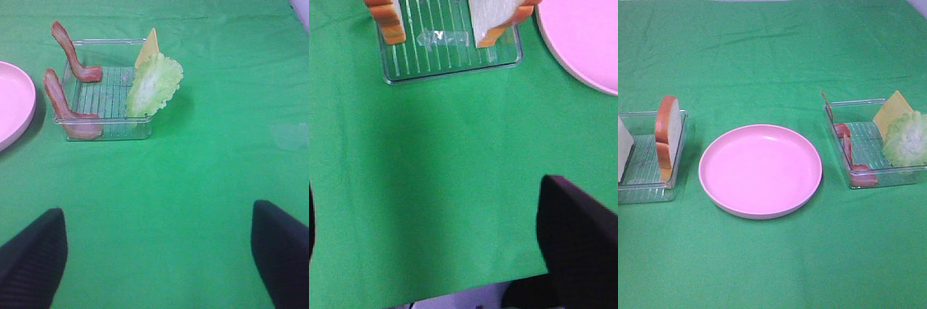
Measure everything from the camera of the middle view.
* **gripper advance to level with the bread tray seen at <443, 59>:** 11.9 inches
* **end effector lateral offset to the bread tray seen at <443, 59>:** 1.0 inches right
